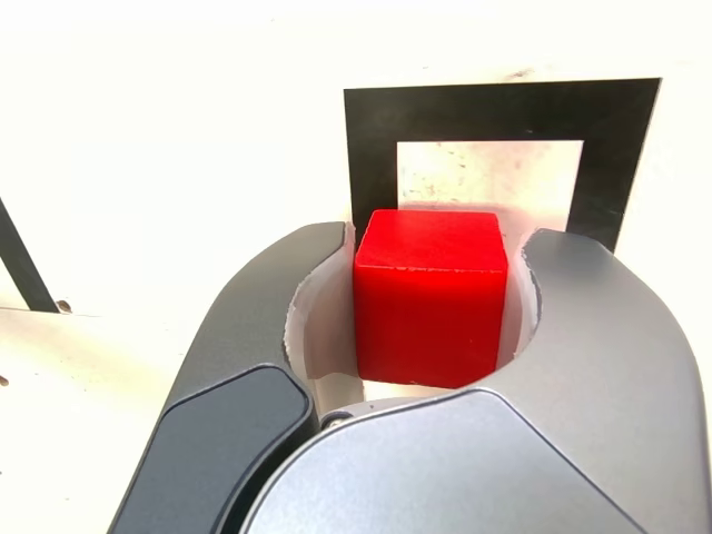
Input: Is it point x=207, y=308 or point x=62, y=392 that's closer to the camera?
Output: point x=207, y=308
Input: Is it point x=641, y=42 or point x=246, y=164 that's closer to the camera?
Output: point x=641, y=42
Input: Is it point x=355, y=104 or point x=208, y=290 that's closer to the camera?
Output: point x=355, y=104
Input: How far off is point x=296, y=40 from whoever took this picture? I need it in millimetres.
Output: 144
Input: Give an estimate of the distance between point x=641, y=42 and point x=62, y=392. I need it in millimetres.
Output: 344
